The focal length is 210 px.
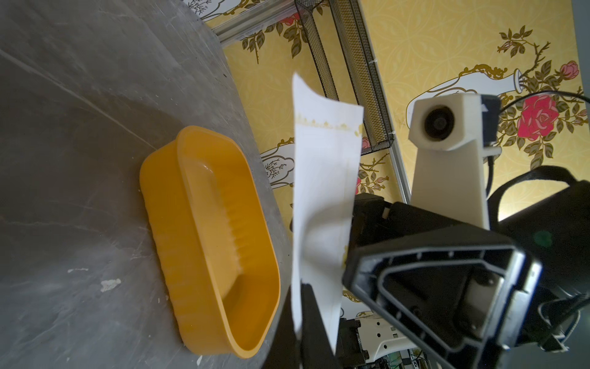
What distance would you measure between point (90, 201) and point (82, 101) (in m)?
0.09

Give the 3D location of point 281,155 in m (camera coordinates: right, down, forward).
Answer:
(-0.051, -0.073, 0.699)

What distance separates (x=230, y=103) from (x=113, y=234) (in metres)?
0.41

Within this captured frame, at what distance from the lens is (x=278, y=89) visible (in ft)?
2.18

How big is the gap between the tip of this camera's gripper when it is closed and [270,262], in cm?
24.9

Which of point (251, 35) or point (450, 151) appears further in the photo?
point (251, 35)

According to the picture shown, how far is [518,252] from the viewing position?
0.299 ft

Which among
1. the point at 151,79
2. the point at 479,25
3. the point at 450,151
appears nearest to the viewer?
the point at 450,151

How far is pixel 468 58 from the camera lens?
0.60m

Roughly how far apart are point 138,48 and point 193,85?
10.7 cm

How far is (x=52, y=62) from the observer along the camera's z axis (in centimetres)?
17.5

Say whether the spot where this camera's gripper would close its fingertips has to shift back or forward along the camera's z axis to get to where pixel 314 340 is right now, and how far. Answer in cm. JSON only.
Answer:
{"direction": "back", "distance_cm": 3.2}

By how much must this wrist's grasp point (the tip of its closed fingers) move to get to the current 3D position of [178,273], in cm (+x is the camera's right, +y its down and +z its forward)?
(-11.2, 3.4, 10.1)

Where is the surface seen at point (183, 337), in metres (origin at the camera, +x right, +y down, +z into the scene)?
(-0.111, 0.146, 0.202)

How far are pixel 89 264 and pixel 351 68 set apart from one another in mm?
579

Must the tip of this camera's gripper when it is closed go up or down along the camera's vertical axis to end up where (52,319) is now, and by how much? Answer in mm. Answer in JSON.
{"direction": "down", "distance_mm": 34}

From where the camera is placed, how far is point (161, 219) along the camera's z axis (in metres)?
0.20

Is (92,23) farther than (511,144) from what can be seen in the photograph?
No

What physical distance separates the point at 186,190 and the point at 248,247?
17.5 centimetres

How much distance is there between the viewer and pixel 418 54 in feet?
2.00

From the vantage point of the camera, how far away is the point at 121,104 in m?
0.23

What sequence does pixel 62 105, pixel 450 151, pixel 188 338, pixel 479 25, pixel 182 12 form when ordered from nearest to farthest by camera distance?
pixel 450 151
pixel 62 105
pixel 188 338
pixel 182 12
pixel 479 25

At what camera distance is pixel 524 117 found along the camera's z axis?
60.3 centimetres

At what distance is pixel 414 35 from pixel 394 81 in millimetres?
127

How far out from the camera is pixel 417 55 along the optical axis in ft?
2.00

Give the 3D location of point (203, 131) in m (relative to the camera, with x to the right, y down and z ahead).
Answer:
(-0.113, -0.054, 0.250)

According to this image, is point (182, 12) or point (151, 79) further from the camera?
point (182, 12)
